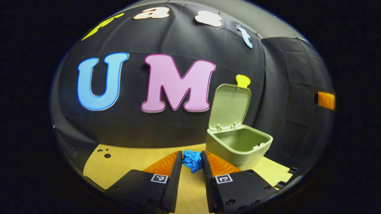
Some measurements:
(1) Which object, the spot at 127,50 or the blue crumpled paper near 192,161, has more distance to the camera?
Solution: spot at 127,50
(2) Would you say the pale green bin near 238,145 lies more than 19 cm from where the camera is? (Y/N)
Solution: Y
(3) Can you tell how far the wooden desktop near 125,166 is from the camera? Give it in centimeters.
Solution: 32.2
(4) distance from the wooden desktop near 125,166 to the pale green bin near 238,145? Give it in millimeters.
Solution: 593
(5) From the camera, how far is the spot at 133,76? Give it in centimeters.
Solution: 32.5
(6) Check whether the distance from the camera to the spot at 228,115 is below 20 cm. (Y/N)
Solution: N
